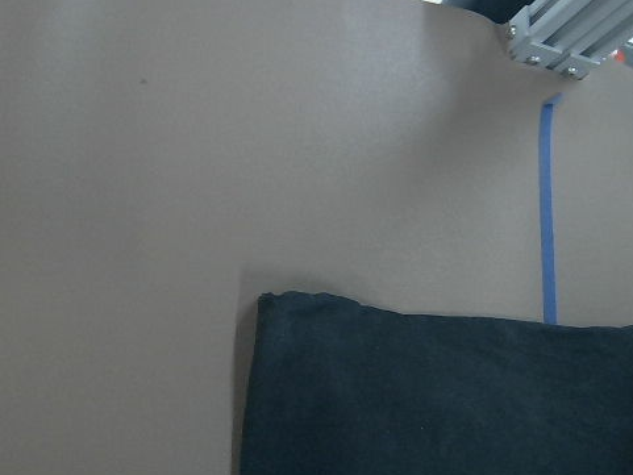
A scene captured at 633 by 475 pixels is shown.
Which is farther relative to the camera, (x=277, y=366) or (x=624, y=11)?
(x=624, y=11)

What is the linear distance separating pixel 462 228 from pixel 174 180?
0.609 feet

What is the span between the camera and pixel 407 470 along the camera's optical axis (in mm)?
332

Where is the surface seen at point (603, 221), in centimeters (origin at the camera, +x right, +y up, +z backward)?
(20.5, 1.1, -43.8)

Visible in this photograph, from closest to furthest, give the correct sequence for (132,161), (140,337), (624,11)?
1. (140,337)
2. (132,161)
3. (624,11)

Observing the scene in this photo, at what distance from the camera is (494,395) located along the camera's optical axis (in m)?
0.365

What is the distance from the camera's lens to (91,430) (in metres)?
0.301

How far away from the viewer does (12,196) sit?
318mm

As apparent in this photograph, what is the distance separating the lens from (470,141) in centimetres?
42.1

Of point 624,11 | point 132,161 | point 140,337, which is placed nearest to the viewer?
point 140,337

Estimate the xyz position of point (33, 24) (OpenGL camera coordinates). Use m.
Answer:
(-0.162, 0.122, -0.347)

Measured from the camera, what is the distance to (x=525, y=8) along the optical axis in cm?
43.4

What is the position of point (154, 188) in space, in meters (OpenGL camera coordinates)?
(-0.091, 0.027, -0.343)

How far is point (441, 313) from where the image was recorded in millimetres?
379

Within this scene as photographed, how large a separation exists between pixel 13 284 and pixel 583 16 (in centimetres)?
38.1

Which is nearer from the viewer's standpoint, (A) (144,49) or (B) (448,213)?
(A) (144,49)

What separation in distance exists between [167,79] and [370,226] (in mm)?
152

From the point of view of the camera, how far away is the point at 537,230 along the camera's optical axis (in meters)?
0.418

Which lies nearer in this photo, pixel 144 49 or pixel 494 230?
pixel 144 49

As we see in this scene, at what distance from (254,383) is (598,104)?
1.112 feet

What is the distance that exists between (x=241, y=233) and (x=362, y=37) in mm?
167

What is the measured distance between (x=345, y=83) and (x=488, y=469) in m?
0.251

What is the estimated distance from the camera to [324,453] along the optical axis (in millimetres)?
322
